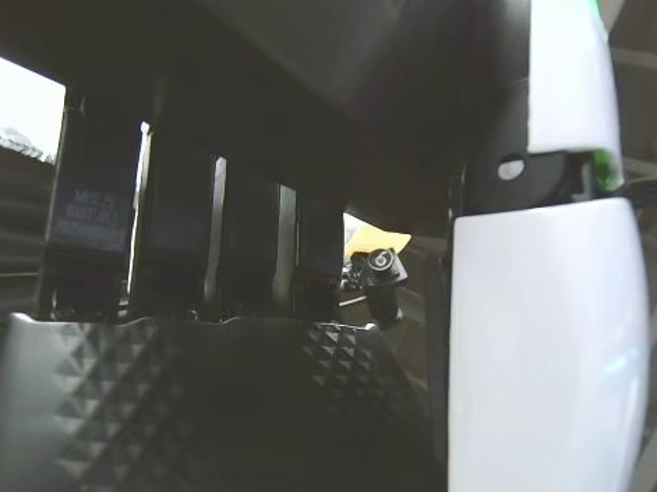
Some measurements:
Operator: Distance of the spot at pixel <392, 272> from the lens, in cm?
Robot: 39.7 centimeters
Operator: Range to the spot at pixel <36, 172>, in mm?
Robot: 355 millimeters
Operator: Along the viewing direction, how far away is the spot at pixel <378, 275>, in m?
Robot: 0.397 meters
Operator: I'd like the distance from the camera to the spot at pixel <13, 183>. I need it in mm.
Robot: 348 millimeters
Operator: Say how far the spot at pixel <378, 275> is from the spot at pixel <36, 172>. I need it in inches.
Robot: 10.8 inches
